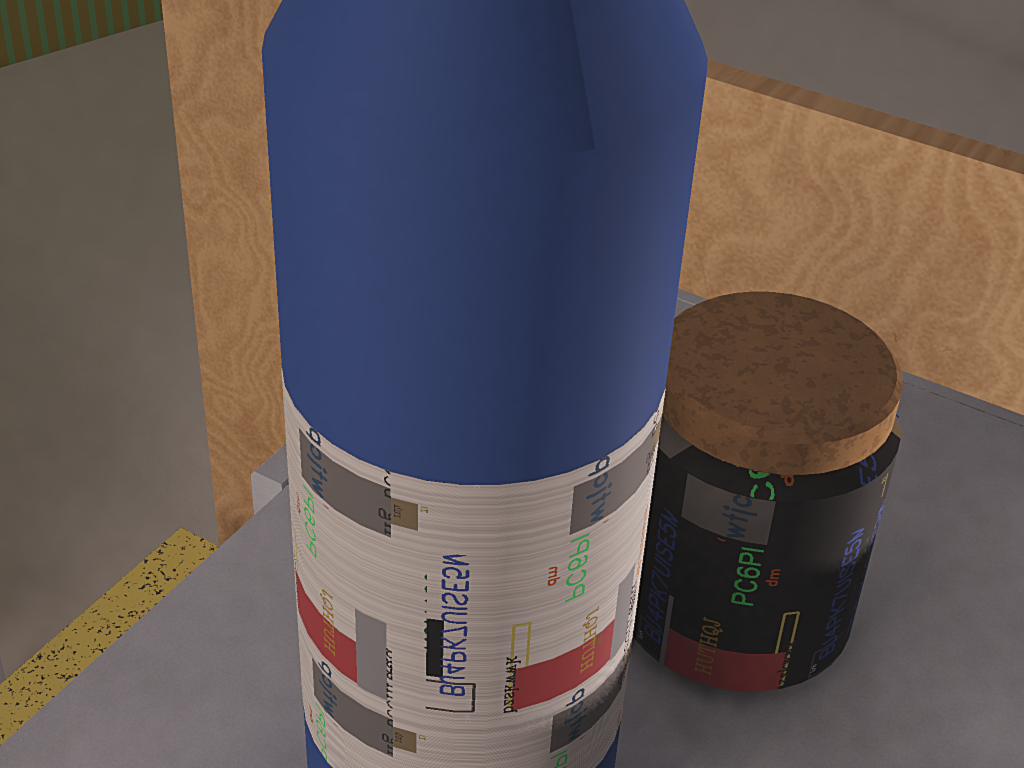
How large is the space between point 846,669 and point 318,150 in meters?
0.283

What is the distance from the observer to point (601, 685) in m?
0.385

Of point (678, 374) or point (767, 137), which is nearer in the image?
point (678, 374)

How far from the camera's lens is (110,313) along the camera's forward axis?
3.050m

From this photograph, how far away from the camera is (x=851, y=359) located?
44.3cm

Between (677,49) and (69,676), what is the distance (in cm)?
97.2

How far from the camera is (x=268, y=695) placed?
0.473 m

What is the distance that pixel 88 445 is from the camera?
274.3cm

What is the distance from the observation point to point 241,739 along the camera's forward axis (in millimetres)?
460

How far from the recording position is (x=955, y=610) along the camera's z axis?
1.683 feet

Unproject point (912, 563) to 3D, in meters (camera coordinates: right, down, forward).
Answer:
(0.137, 0.061, 0.530)

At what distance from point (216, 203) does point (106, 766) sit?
0.722 meters

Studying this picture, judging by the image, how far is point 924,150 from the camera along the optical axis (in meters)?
0.804

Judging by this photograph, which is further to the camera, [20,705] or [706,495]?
[20,705]

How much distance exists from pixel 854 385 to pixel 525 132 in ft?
0.627

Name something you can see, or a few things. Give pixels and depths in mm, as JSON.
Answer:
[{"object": "jar", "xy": [765, 489], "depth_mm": 426}]

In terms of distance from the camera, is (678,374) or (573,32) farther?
(678,374)

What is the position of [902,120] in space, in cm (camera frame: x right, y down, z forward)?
(20.7, -13.9, 82.1)
